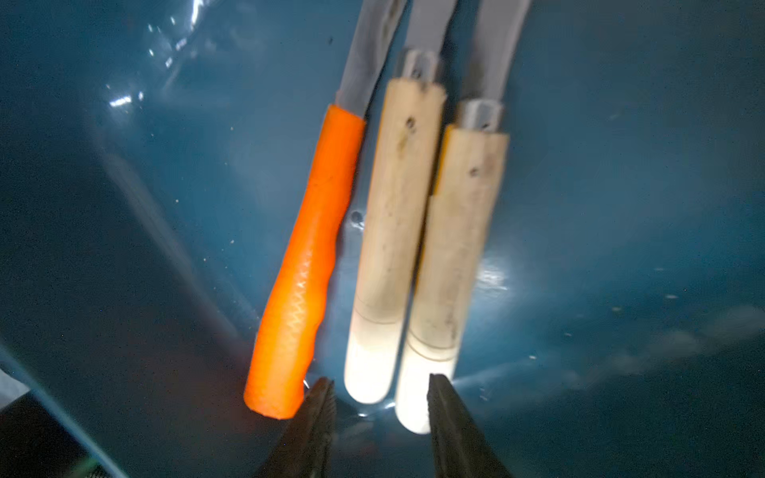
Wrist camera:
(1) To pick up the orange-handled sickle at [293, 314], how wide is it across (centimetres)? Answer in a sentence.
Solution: From the image, the width of the orange-handled sickle at [293, 314] is estimated at 2.2 cm.
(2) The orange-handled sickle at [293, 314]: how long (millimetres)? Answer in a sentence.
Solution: Measured along its longest side, the orange-handled sickle at [293, 314] is about 142 mm.
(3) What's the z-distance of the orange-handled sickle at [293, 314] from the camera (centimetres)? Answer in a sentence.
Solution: In this image, the depth of the orange-handled sickle at [293, 314] is roughly 12.0 cm.
